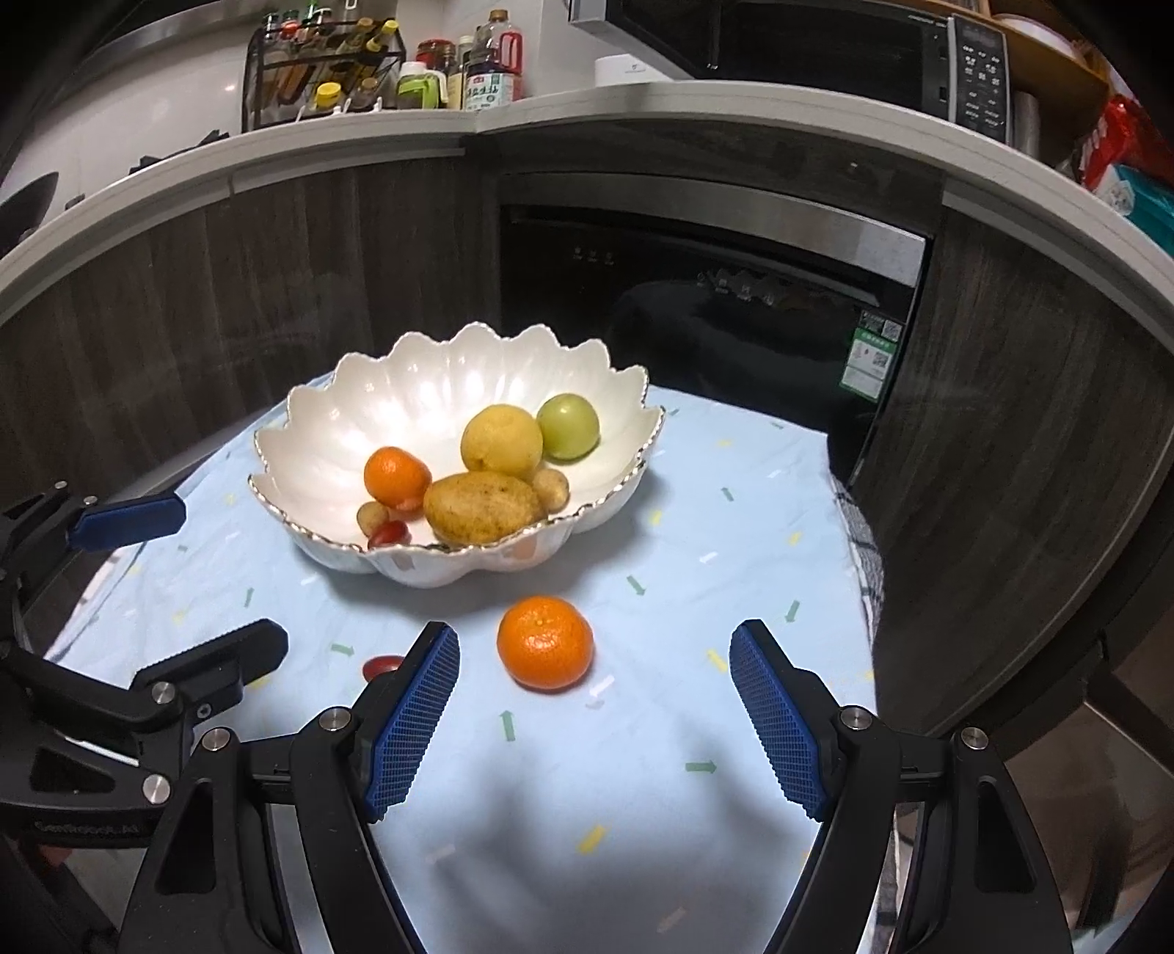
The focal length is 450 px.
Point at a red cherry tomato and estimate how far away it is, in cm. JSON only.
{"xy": [376, 660], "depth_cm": 19.6}
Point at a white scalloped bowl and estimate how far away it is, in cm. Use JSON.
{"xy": [413, 398], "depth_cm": 37.0}
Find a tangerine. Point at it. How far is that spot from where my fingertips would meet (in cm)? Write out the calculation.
Where the fingertips would meet: pixel (597, 629), depth ≈ 12.9 cm
Tangerine: pixel (544, 637), depth ≈ 19.3 cm
Ahead = object depth - fingertip depth = 19.3 - 12.9 = 6.4 cm
Right of the fingertips ≈ -2.3 cm
Down from the fingertips ≈ 2.2 cm
Total distance = sqrt(ahead^2 + right^2 + down^2) = sqrt(6.4^2 + (-2.3)^2 + 2.2^2) = 7.1 cm
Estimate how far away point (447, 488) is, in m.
0.253
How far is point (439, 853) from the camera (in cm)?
13.7
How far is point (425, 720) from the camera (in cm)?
8.9
